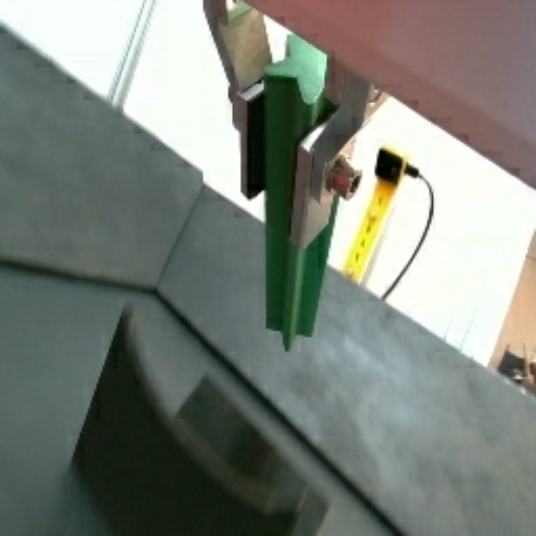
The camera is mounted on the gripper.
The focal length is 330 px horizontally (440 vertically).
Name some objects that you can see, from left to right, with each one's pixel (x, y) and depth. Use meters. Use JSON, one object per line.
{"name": "dark gray curved part", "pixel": [86, 191], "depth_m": 0.407}
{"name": "dark gray curved part", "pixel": [199, 472], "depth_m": 0.146}
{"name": "yellow metal bar", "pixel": [367, 237], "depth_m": 0.546}
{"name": "dark gray curved part", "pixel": [434, 438], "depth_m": 0.348}

